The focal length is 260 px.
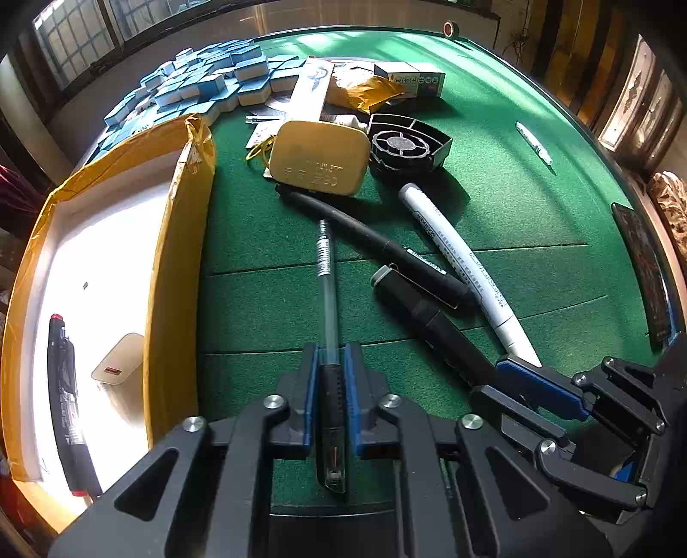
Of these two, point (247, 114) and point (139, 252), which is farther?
point (247, 114)

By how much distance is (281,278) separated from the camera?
0.149 meters

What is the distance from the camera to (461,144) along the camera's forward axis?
0.639 ft

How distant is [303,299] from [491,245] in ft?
0.411

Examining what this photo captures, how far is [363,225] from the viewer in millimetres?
149

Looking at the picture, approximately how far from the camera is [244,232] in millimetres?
164

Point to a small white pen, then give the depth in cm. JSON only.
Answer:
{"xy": [535, 146], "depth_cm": 19.0}

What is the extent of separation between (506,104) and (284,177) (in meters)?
0.333

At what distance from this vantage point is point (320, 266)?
146 mm

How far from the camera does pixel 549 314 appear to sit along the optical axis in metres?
0.127

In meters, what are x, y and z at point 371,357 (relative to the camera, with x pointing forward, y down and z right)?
(0.127, 0.037, 0.021)

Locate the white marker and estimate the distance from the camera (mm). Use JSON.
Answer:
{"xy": [455, 253], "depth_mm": 134}

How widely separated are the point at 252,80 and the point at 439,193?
256 mm

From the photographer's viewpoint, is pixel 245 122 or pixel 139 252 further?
pixel 245 122

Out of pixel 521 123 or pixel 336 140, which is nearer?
pixel 336 140

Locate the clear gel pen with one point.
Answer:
(325, 275)

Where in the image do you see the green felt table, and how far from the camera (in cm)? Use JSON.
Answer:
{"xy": [537, 215], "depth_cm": 15.9}

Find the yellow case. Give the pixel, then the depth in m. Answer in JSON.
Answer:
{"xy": [322, 159], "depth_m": 0.151}

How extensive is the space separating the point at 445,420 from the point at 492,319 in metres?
0.075

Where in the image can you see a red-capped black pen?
(65, 399)

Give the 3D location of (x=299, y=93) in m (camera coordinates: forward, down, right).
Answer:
(0.182, -0.160, -0.026)

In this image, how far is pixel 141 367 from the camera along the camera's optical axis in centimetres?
11.8

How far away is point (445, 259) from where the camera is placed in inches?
5.80
